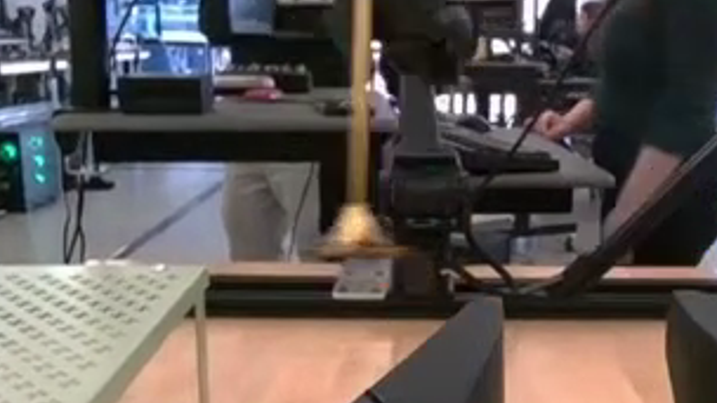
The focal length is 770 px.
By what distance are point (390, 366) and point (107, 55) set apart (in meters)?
0.71

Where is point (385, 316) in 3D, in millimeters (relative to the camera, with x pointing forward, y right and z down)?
(738, 29, 110)

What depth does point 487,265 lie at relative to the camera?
791 millimetres

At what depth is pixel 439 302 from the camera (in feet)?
2.41

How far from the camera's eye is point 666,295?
732 millimetres

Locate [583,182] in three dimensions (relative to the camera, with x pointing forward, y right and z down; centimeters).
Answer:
(110.2, 33.6, -2.8)

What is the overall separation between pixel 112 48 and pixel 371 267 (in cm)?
57.8

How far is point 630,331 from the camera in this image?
0.68 meters

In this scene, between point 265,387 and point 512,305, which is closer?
point 265,387

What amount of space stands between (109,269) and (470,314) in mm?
374

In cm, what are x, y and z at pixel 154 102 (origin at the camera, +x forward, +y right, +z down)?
(111.4, -27.1, -13.6)

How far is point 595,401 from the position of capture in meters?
0.55

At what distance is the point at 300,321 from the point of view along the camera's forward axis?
0.73 m

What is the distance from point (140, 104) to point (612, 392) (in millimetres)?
784

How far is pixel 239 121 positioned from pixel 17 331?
76.2 cm

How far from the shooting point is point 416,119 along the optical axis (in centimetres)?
70.8

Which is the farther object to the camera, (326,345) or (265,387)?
(326,345)

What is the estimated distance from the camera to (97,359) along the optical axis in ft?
1.07

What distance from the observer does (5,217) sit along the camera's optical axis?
450.4 centimetres
